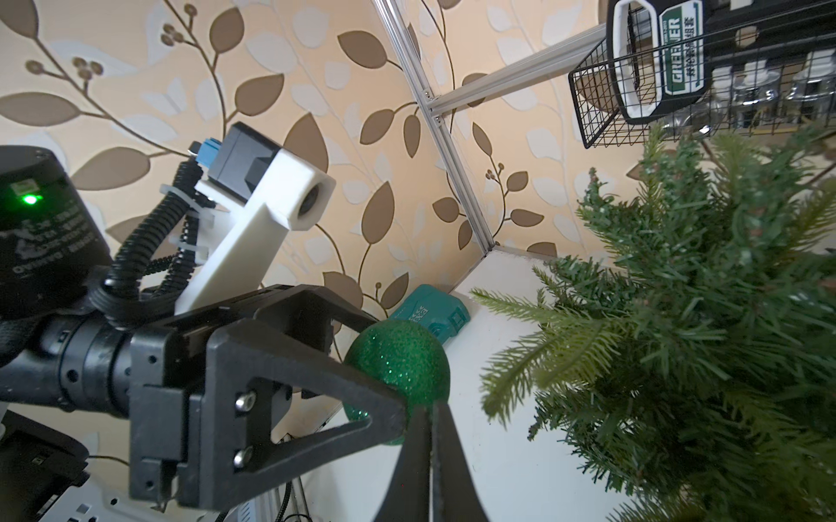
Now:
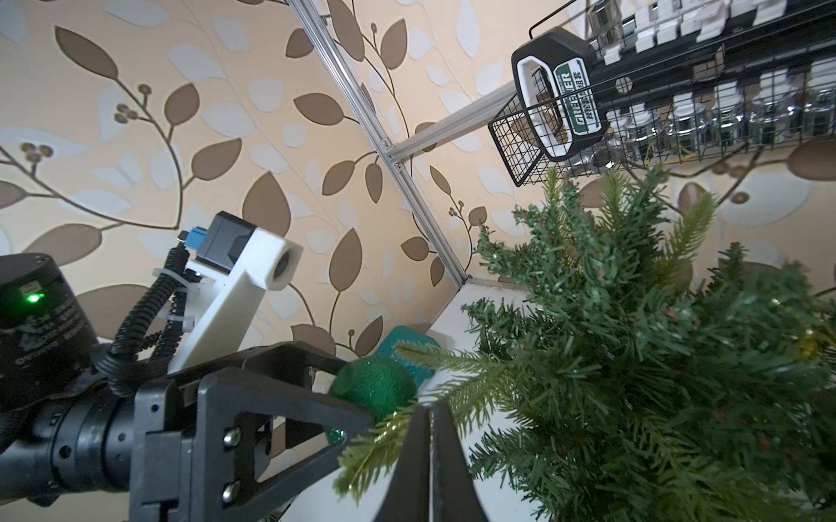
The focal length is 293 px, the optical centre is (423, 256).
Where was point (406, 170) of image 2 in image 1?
[446, 125]
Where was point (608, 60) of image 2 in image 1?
[734, 4]
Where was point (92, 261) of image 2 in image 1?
[140, 187]
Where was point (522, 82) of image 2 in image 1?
[616, 28]
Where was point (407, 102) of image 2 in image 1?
[458, 49]
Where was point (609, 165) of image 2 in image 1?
[704, 130]
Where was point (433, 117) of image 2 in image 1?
[485, 68]
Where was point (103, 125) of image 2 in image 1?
[150, 45]
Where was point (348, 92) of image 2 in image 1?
[393, 32]
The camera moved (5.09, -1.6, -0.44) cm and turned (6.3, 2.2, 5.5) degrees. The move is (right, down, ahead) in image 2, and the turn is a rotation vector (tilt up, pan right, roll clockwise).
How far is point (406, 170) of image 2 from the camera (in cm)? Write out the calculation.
Match in image 1: (446, 125)
Lens distortion: small, but non-square pixels can throw off triangulation
Depth ≈ 82.7 cm
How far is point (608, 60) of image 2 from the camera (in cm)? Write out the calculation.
Match in image 1: (734, 4)
Lens distortion: small, but non-square pixels can throw off triangulation
Depth ≈ 26.0 cm
